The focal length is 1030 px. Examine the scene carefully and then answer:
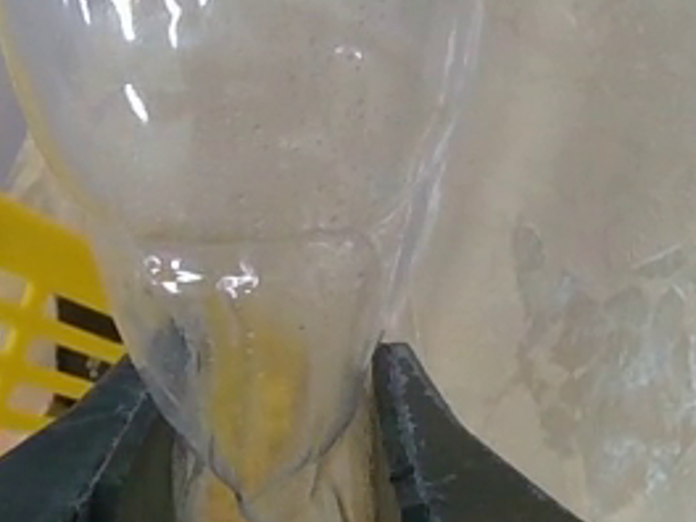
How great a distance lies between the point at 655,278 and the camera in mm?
380

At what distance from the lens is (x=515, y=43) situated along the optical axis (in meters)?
0.445

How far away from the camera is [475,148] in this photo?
0.442m

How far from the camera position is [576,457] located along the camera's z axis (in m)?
0.381

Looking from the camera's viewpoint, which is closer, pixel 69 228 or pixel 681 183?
pixel 69 228

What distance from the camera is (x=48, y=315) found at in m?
0.333

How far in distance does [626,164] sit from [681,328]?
0.069m

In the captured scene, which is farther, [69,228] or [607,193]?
[607,193]

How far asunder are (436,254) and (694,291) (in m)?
0.112

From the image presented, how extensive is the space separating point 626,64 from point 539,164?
5.3 centimetres

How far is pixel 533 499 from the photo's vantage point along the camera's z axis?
90 mm

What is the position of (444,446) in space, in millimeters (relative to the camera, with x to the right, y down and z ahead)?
(9, 18, 102)

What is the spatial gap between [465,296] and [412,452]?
0.329 m

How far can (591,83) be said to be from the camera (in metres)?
0.417

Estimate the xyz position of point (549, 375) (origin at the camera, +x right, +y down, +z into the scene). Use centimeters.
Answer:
(7.7, 4.3, 39.6)

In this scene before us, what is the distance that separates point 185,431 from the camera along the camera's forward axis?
12.1 cm

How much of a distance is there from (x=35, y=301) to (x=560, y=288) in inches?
7.74

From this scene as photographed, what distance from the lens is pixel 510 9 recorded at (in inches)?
17.72

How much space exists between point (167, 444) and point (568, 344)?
0.300 meters

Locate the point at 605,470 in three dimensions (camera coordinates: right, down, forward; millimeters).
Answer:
(92, 74, 373)
